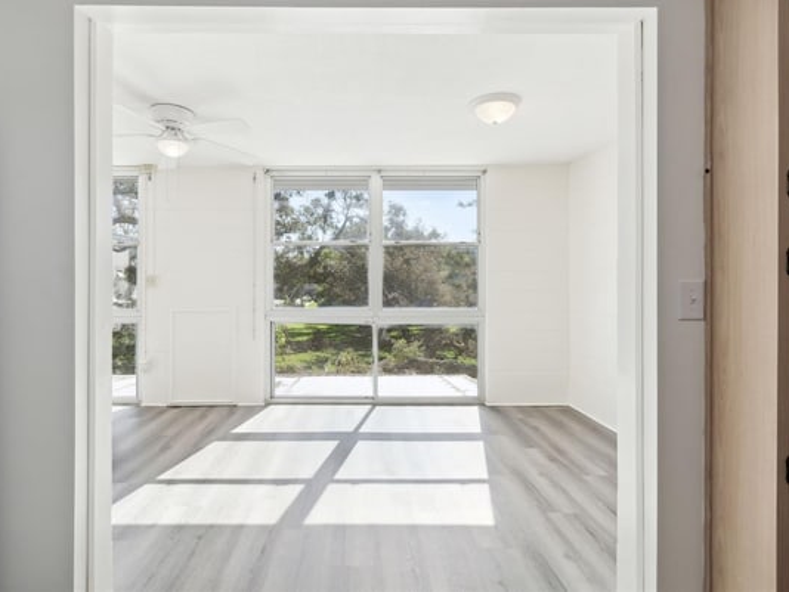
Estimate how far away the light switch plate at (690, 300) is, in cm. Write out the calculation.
Edges: (691, 280), (691, 320)
Real size ≈ 13.1 cm
Size in the image = 320 − 280 = 40 px
Focal length ≈ 480 px
Distance from the camera = focal length × real size / size in the image = 480 × 13.1 / 40 = 157.2 cm
